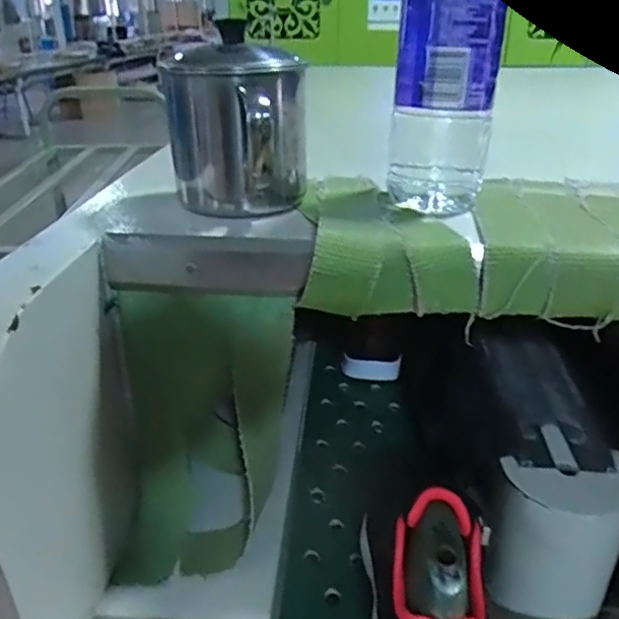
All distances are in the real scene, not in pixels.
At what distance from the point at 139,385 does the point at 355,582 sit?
0.695ft

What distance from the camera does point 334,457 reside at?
56.2 cm

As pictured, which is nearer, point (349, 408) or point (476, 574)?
point (476, 574)

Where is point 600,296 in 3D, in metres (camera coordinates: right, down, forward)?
(0.156, -0.007, 0.322)

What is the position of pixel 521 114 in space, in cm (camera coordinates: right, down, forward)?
(36.9, -34.1, 104.7)

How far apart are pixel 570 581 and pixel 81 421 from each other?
1.220 feet

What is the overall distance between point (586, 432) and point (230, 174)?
1.174ft

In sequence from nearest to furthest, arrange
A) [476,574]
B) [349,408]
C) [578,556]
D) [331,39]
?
[476,574] → [578,556] → [349,408] → [331,39]

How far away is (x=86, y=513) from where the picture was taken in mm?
361

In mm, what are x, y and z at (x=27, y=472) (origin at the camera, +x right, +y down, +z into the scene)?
(-146, 84, 310)

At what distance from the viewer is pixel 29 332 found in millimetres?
267

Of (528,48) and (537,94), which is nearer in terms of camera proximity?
(537,94)

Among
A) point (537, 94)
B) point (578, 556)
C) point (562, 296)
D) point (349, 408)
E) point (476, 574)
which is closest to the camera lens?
point (562, 296)

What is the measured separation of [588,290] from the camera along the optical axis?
0.32m

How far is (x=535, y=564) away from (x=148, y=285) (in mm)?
352

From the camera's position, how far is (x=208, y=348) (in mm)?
365

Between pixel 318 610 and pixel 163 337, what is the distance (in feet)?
0.71

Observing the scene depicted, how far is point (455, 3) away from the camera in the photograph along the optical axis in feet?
1.09

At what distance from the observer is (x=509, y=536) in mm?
462

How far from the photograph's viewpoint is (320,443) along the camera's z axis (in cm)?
57.8

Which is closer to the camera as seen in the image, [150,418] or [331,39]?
[150,418]

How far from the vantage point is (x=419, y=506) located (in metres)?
0.37

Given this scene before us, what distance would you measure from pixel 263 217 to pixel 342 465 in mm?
271
